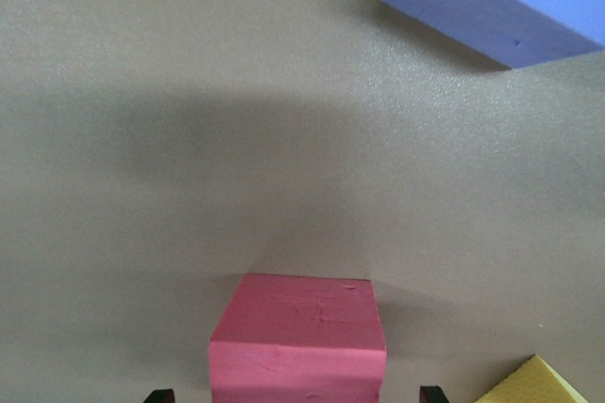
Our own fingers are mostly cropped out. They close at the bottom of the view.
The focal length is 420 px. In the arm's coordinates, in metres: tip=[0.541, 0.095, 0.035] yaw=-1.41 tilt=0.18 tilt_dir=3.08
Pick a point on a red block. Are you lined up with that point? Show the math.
Red block: pixel (299, 390)
Where the gripper would land: (298, 394)
Gap right in the image ≈ 0.002 m
Gap up in the image ≈ 0.015 m
Image right, in the arm's axes = (cos(yaw), sin(yaw)) = (cos(-1.41), sin(-1.41)) = (0.160, -0.987)
Image up, in the arm's axes = (-sin(yaw), cos(yaw)) = (0.987, 0.160)
Move = gap right × image right + gap up × image up = 0.002 × (0.160, -0.987) + 0.015 × (0.987, 0.160) = (0.015, 0.000) m
New position = tip + move = (0.541, 0.095) + (0.015, 0.000) = (0.556, 0.095) m
Length of the move = √(0.015² + 0.000²) = 0.015 m
Lined up (within 0.02 m)? 0.015 < 0.02, so yes
